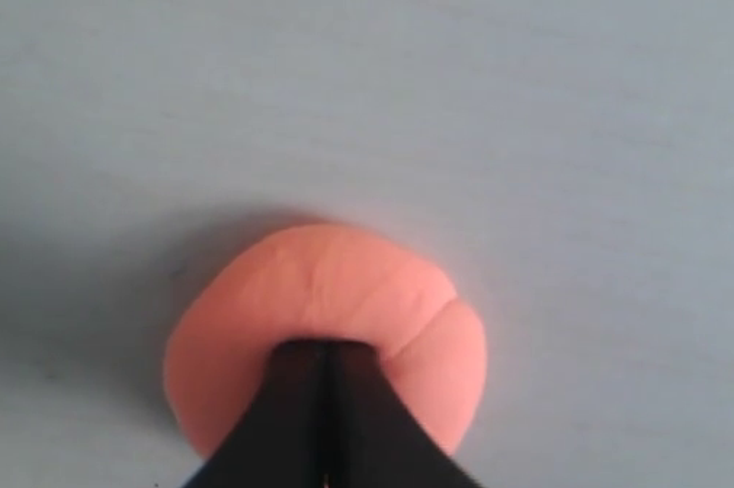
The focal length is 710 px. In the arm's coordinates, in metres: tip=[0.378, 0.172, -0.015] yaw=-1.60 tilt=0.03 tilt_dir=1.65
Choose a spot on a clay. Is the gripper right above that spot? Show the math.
Clay: pixel (336, 297)
Where the gripper would land: (328, 368)
Gap right in the image ≈ 0.001 m
Gap up in the image ≈ 0.019 m
Image right, in the arm's axes = (cos(yaw), sin(yaw)) = (cos(-1.60), sin(-1.60)) = (-0.029, -1.000)
Image up, in the arm's axes = (-sin(yaw), cos(yaw)) = (1.000, -0.029)
Move = gap right * image right + gap up * image up = 0.001 * (-0.029, -1.000) + 0.019 * (1.000, -0.029) = (0.019, -0.002) m
Target = tip + move = (0.378, 0.172) + (0.019, -0.002) = (0.397, 0.170) m
Distance to move = sqrt(0.019^2 + (-0.002)^2) = 0.019 m
Lined up (within 0.02 m)? 0.019 < 0.02, so yes
